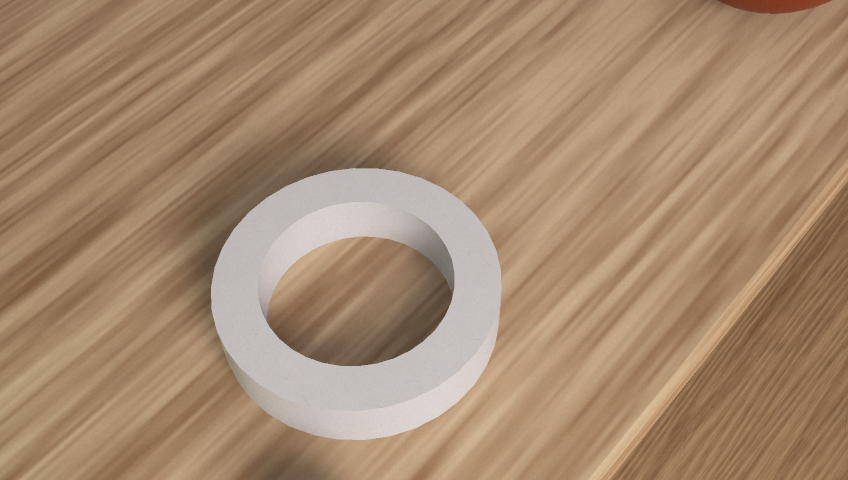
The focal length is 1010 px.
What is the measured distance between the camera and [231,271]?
39.2 centimetres

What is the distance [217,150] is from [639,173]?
0.626 ft

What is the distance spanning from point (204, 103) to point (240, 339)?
15.0cm

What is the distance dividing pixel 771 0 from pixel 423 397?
25.7 centimetres

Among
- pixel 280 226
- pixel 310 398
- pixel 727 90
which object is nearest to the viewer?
pixel 310 398

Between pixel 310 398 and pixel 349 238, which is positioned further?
pixel 349 238

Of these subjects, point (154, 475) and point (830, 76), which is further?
point (830, 76)

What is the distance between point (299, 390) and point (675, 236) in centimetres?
17.4

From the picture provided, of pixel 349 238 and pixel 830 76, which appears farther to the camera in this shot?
pixel 830 76

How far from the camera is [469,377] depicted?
37.8 cm

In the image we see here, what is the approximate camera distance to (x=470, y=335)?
37.3 centimetres

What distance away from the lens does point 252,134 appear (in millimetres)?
466

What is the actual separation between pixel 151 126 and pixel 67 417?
0.149 metres

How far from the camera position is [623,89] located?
0.478 m

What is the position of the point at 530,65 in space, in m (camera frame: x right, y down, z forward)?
(0.052, -0.085, 0.488)

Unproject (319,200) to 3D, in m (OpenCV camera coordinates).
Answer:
(-0.043, -0.016, 0.411)

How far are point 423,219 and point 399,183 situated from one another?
0.070 ft

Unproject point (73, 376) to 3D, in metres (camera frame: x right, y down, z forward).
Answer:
(-0.137, 0.053, 0.393)

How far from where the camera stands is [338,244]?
16.85 inches

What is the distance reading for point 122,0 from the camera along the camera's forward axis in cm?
52.2

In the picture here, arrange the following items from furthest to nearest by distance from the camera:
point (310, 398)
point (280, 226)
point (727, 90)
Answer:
point (727, 90) → point (280, 226) → point (310, 398)

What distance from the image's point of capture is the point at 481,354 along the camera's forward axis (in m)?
0.377

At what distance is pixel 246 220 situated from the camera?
406mm
